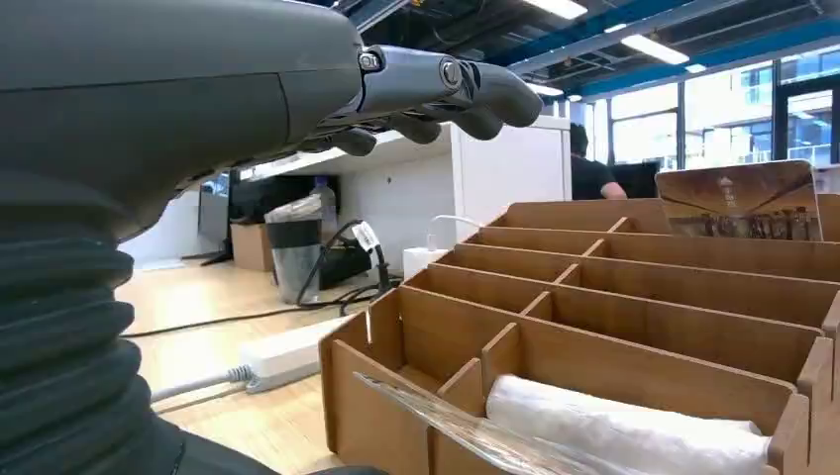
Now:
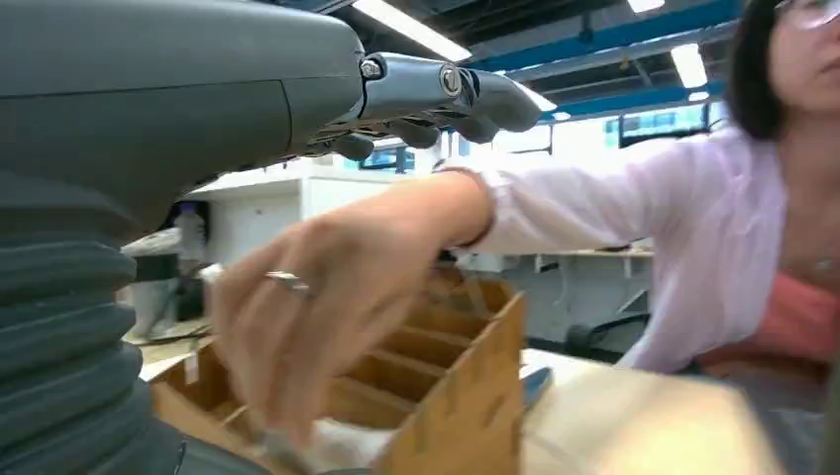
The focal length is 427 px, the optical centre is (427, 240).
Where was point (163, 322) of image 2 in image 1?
[310, 288]
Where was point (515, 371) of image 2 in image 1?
out of view
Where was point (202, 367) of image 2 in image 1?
[381, 324]
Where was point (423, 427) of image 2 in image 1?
[812, 419]
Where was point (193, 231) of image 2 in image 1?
[325, 203]
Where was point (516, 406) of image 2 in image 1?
out of view
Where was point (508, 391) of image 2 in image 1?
out of view
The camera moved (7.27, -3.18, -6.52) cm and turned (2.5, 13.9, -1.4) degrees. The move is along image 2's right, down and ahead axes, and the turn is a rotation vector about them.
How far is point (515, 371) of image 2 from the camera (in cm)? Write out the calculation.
Same point in image 1: out of view, so can't triangulate
Depth ≈ 25.9 cm
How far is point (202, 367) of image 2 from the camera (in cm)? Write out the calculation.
Same point in image 1: (381, 324)
Lens distortion: small
Corrected for the turn = (381, 324) rotated by (-2.5, -13.9, 1.4) degrees = (268, 347)
Parallax in x = 268 − 202 = 66 px
Pixels from centre = 268 − 427 = -159 px
Depth = (focal length × move right − pixels from centre × move ahead) ÷ parallax = (427 × 7.27 − (-159) × (-6.52)) ÷ 66 = (3104.29 − 1036.68) ÷ 66 = 2067.61 ÷ 66 = 31.3 cm
